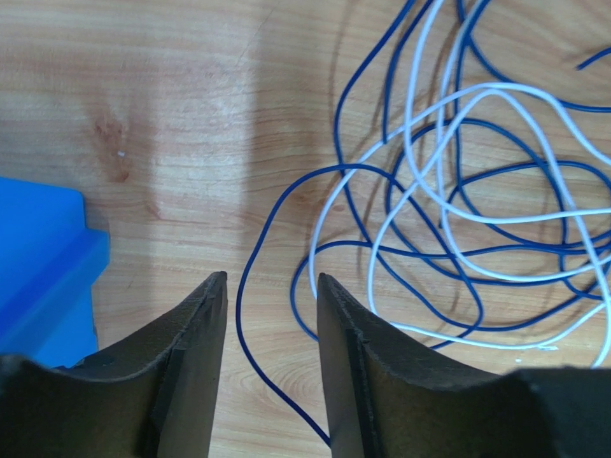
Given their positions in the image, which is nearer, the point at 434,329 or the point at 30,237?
the point at 30,237

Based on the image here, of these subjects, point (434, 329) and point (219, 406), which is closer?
point (434, 329)

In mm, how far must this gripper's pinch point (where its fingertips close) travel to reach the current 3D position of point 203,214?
45

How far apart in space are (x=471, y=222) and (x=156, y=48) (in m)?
0.136

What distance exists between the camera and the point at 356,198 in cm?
16.6

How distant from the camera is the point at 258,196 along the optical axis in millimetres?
165

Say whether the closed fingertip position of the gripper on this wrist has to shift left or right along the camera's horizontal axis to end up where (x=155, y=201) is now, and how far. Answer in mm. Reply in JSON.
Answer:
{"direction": "left", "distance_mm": 50}

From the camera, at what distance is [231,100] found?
14.9 cm

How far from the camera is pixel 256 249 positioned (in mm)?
176

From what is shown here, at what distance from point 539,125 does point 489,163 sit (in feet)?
0.067

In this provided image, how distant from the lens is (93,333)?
192 millimetres

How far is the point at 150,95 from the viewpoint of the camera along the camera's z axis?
0.486 ft

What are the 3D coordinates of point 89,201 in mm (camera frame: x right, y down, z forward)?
(-91, -12, 166)

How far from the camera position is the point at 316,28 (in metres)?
0.139

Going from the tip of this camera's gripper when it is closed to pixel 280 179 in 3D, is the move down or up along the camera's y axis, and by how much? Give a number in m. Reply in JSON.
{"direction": "up", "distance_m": 0.040}

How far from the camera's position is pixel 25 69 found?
0.144 metres

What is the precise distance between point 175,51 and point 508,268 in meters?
0.157

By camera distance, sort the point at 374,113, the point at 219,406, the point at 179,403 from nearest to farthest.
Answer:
the point at 179,403 → the point at 374,113 → the point at 219,406

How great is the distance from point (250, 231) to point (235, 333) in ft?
0.182

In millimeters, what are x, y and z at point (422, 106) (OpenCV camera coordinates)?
(41, -44, 150)

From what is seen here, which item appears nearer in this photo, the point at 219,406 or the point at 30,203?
the point at 30,203

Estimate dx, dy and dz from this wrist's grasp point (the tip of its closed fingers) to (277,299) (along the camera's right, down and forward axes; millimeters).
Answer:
(-1, 11, 38)

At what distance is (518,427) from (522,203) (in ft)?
0.492

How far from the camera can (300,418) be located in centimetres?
22.0

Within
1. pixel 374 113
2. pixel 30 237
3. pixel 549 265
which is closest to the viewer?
pixel 30 237

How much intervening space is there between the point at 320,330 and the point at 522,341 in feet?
0.378

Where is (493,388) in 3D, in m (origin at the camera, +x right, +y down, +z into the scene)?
(0.016, 0.014, 0.037)
